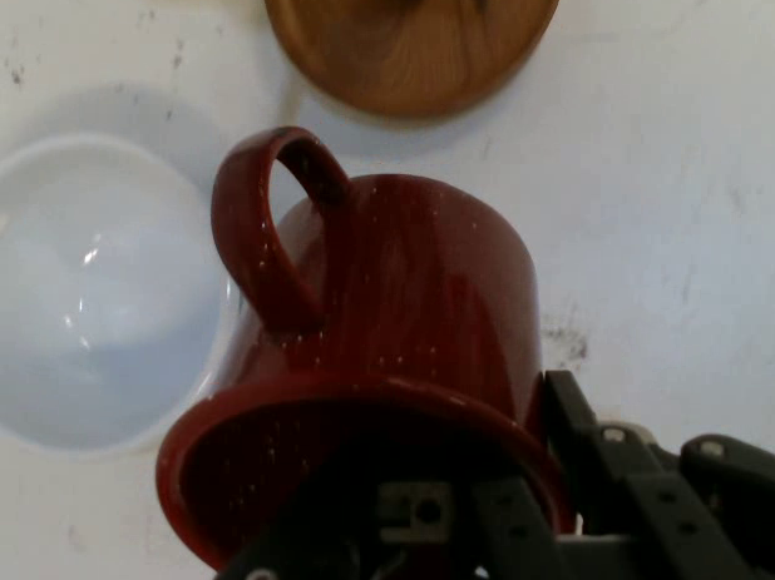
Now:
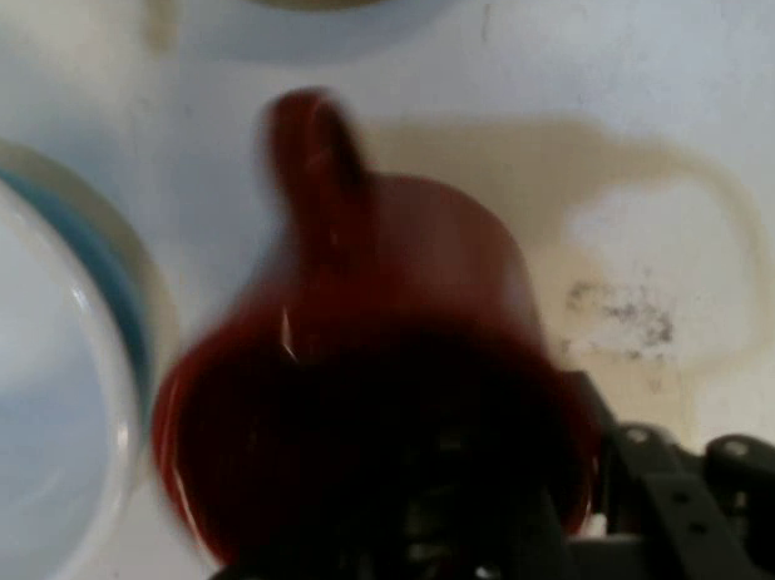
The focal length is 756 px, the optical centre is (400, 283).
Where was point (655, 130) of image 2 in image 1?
[584, 217]
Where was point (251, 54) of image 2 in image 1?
[340, 144]
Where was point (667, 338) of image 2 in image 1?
[583, 355]
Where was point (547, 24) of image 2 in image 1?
[523, 146]
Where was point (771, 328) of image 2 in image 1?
[653, 355]
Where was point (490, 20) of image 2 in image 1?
[489, 141]
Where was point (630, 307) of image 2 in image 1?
[560, 331]
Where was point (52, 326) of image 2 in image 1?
[172, 301]
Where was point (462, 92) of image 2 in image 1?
[466, 180]
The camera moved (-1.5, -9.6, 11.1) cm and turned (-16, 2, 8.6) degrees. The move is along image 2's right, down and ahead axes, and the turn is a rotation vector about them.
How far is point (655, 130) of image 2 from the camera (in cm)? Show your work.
In image 1: (584, 217)
Lens distortion: small
Without the rotation = (584, 217) rotated by (16, -2, -8.6) degrees = (539, -32)
Disparity in y = -32 − 130 = -162 px
Pixels from centre = -32 − 283 = -315 px
Depth = (focal length × move down − pixels from centre × move ahead) / disparity = (756 × (-9.6) − (-315) × 11.1) / (-162) = (-7257.6 − (-3496.5)) / (-162) = -3761.1 / (-162) = 23.2 cm
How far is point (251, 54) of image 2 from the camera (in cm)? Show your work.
In image 1: (340, 144)
Lens distortion: small
Without the rotation = (340, 144) rotated by (16, -2, -8.6) degrees = (267, -79)
Disparity in y = -79 − 54 = -133 px
Pixels from centre = -79 − 283 = -362 px
Depth = (focal length × move down − pixels from centre × move ahead) / disparity = (756 × (-9.6) − (-362) × 11.1) / (-133) = (-7257.6 − (-4018.2)) / (-133) = -3239.4 / (-133) = 24.4 cm
